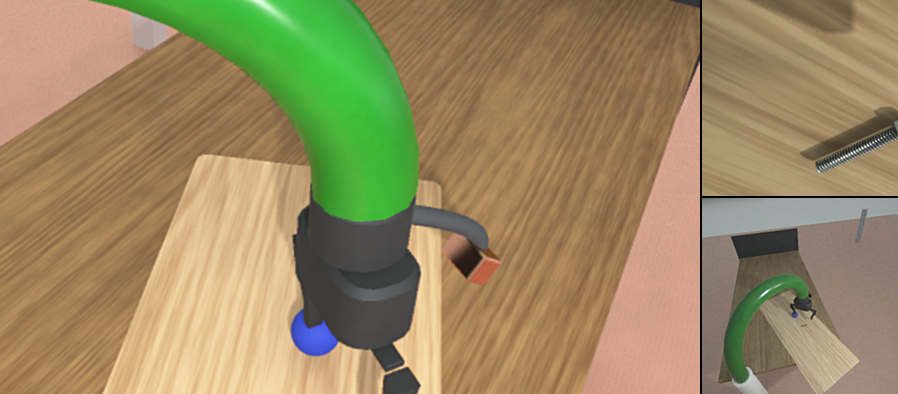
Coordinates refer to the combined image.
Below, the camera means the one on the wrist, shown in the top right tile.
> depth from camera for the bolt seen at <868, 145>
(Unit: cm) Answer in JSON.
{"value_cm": 16.7}
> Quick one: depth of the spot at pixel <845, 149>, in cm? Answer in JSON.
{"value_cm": 17.3}
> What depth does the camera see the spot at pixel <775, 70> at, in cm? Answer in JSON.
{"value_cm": 15.5}
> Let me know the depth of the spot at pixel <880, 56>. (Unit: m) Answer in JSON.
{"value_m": 0.148}
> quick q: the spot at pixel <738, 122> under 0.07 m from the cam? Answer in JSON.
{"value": false}
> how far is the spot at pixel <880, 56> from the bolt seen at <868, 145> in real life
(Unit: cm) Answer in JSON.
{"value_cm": 4.0}
